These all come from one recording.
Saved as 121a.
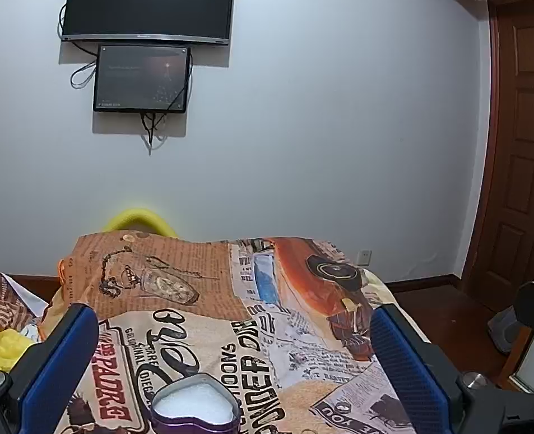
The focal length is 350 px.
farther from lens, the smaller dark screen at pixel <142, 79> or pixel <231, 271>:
the smaller dark screen at pixel <142, 79>
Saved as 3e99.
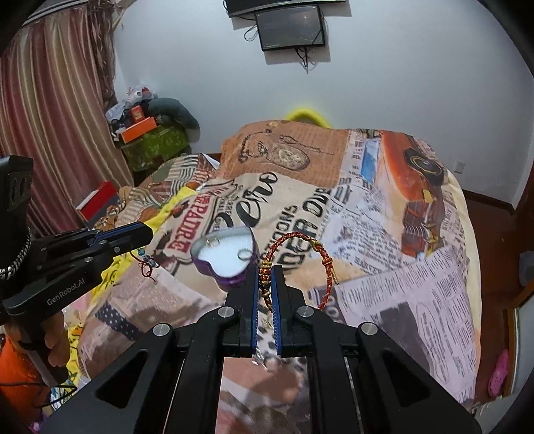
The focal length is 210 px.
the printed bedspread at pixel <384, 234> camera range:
0.3 m
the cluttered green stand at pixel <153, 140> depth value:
1.3 m
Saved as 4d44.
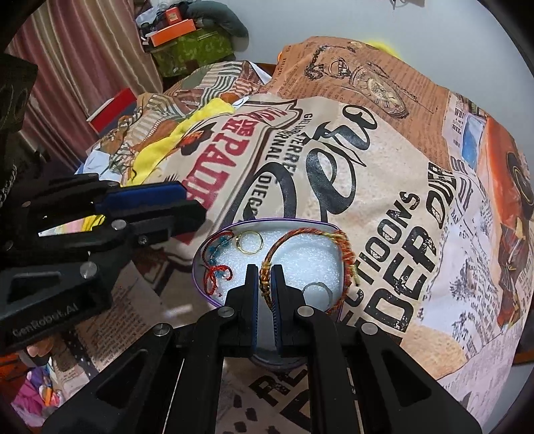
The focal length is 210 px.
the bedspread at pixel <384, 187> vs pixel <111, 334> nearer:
pixel <111, 334>
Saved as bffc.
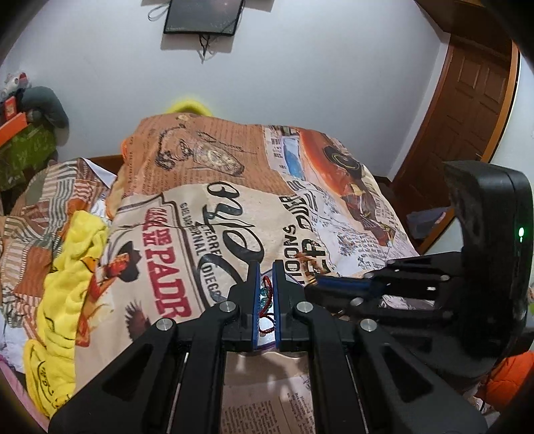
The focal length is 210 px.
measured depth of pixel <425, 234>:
1.3 m
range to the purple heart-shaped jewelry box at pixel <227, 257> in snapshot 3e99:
0.3 m
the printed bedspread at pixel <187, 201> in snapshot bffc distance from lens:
0.3 m
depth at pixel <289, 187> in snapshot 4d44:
0.2 m
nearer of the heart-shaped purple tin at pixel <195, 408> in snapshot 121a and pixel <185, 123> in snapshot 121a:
the heart-shaped purple tin at pixel <195, 408> in snapshot 121a
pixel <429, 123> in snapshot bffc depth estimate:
1.4 m
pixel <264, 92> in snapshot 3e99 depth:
1.2 m
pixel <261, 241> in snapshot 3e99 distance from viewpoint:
0.3 m
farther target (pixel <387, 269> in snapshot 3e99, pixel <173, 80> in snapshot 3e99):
pixel <173, 80> in snapshot 3e99
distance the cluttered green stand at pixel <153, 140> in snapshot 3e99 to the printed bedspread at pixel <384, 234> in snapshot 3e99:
1.6 m
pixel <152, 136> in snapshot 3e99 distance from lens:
1.3 m
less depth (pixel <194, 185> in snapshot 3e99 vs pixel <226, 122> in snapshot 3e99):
pixel <194, 185> in snapshot 3e99
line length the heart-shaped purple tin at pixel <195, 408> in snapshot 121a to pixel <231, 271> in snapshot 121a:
0.5 m
